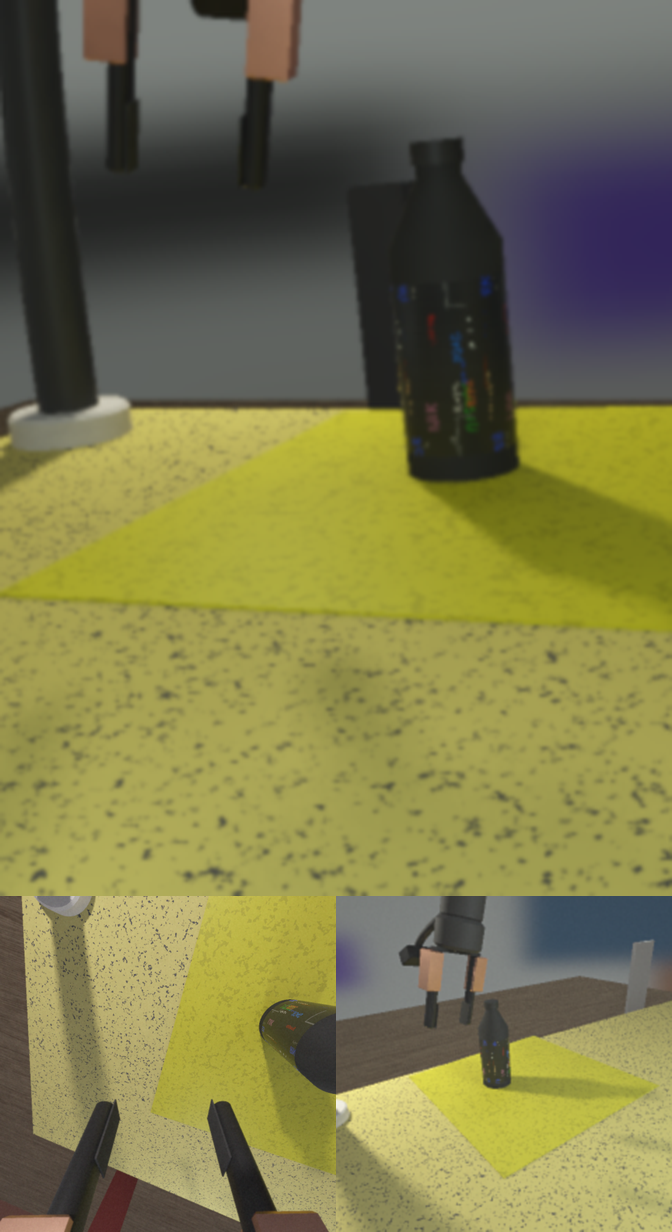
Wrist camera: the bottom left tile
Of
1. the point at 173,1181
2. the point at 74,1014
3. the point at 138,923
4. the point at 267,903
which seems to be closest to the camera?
the point at 267,903

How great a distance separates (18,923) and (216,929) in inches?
60.96

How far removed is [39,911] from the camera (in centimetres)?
24.5

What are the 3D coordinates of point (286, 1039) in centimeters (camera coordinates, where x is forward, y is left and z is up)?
(16.6, -11.6, 2.4)

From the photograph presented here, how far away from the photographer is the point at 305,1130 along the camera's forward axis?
30.9 cm

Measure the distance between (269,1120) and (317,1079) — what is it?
0.215 m

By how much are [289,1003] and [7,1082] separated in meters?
2.413

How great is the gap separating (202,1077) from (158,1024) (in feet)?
0.395

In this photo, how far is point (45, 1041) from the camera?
1.111 feet

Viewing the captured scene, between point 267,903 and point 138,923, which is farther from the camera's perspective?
point 138,923

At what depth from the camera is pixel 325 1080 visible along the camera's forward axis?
0.126 metres

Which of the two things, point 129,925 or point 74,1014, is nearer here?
point 129,925

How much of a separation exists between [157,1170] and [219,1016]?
1.347 ft

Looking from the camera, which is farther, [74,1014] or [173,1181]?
[173,1181]

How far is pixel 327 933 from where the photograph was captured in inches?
7.74

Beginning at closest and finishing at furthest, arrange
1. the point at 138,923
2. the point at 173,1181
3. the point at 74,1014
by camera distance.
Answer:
the point at 138,923
the point at 74,1014
the point at 173,1181

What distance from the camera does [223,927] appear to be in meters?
0.212

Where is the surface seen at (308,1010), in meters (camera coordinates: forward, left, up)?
(0.163, -0.134, 0.051)

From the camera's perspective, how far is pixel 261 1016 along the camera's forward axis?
0.804 feet

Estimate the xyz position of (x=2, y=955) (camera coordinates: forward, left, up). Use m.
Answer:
(1.213, 1.178, 0.772)

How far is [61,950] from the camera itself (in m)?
0.262

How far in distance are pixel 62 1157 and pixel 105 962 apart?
2.624 m

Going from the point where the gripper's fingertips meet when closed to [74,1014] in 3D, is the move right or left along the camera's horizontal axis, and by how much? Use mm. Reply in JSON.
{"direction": "left", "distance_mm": 164}

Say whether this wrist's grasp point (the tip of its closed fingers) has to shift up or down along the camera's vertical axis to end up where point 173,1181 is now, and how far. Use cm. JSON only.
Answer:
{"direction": "down", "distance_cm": 28.0}

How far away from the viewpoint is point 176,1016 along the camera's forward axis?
268mm

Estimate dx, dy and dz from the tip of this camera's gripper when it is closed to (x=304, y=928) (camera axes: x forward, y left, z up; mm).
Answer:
(81, -162, 189)

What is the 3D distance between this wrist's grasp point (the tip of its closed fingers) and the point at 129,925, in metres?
0.253
